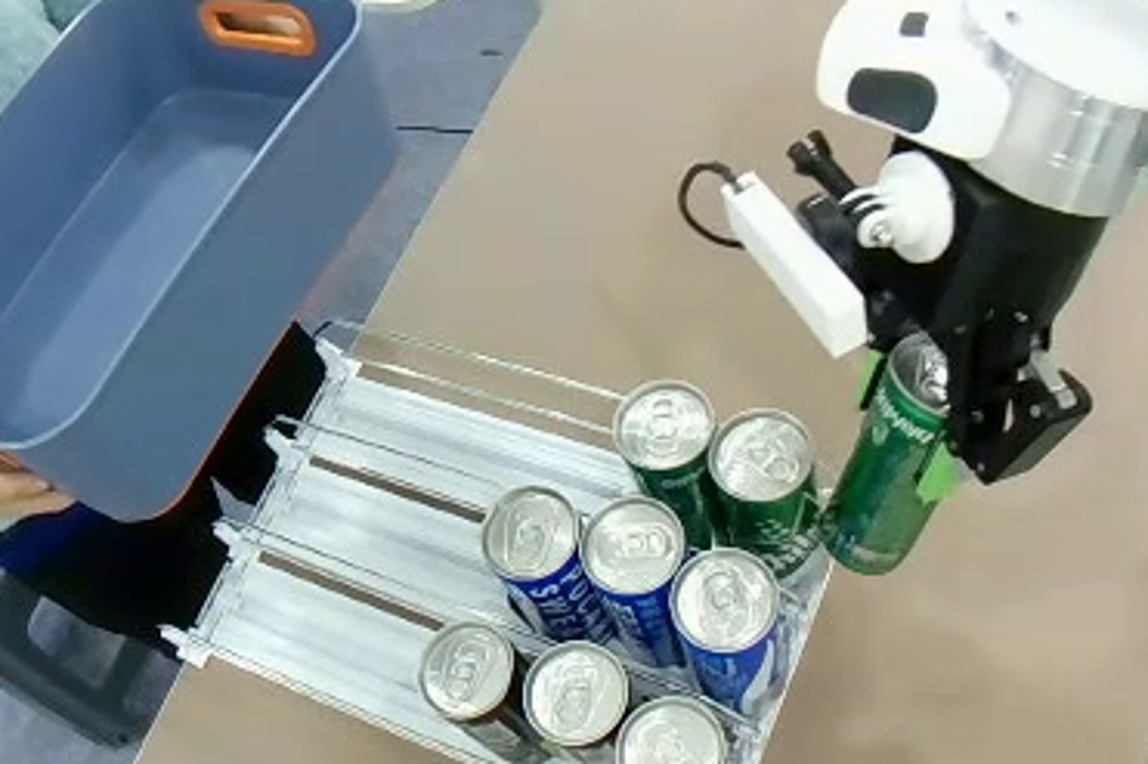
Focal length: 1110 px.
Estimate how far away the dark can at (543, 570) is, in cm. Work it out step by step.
Actual size ≈ 3.8 cm
Edge pixels: (506, 582), (580, 559)
Apparent size = √((580 − 506)² + (582 − 559)²) = 77 px
Depth = focal length × actual size ÷ apparent size = 1110 × 3.8 ÷ 77 = 54.8 cm
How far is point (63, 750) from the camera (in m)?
1.76
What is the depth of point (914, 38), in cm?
34.3
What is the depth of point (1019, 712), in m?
0.59
